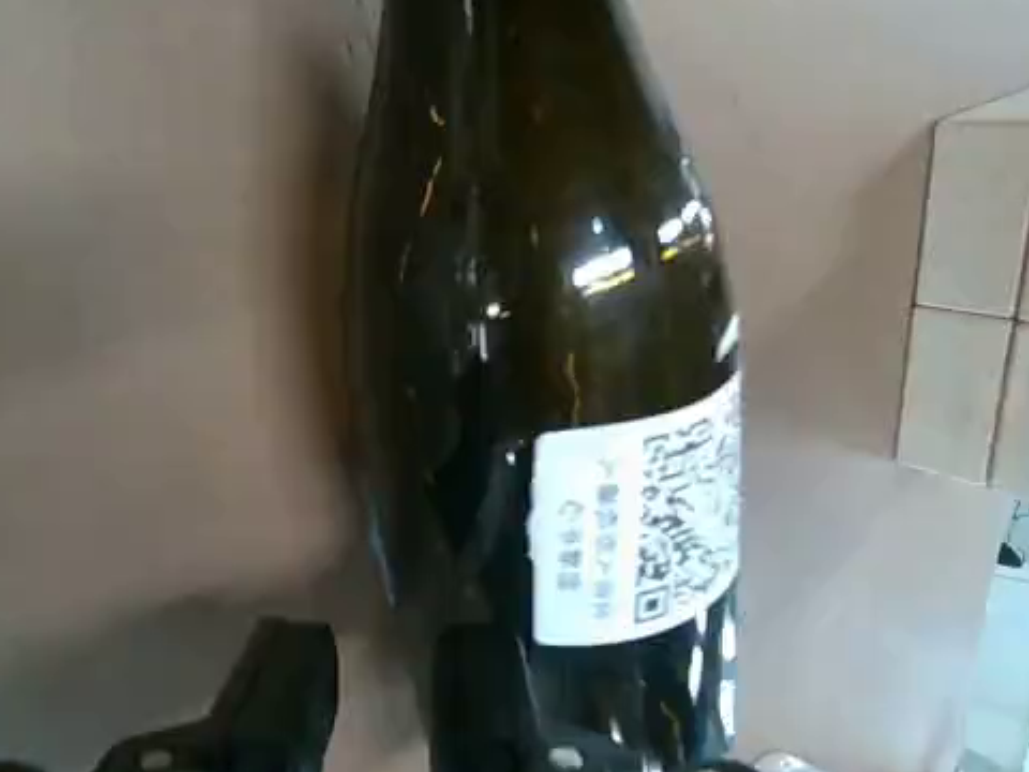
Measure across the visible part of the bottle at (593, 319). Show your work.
Physical span: about 7.2 cm
Endpoints: (363, 319), (736, 319)
Span in pixels = 736 - 363 = 373 px
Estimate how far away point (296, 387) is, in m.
0.20
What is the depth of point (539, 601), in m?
0.16
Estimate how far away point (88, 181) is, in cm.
15.4
